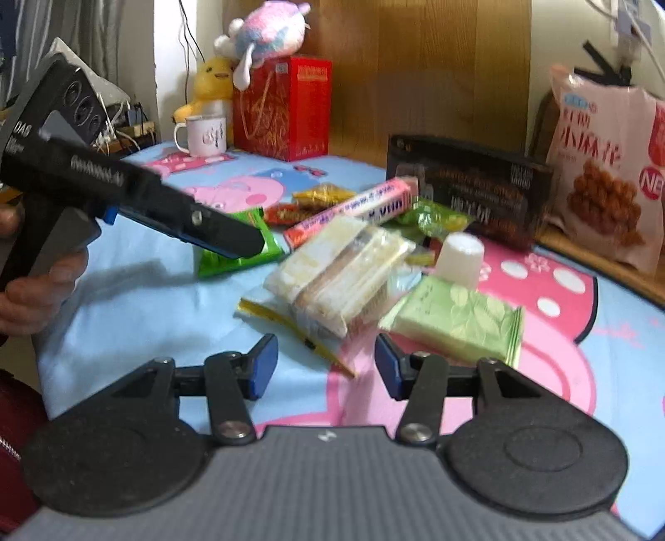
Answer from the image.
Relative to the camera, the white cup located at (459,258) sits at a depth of 192 millimetres.
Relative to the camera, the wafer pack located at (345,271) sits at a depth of 182 millimetres.
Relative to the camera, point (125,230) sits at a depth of 301 millimetres.
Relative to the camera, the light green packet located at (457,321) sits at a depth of 164 millimetres.
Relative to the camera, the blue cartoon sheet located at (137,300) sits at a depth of 204 millimetres.
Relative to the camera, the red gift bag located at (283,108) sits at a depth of 486 millimetres.
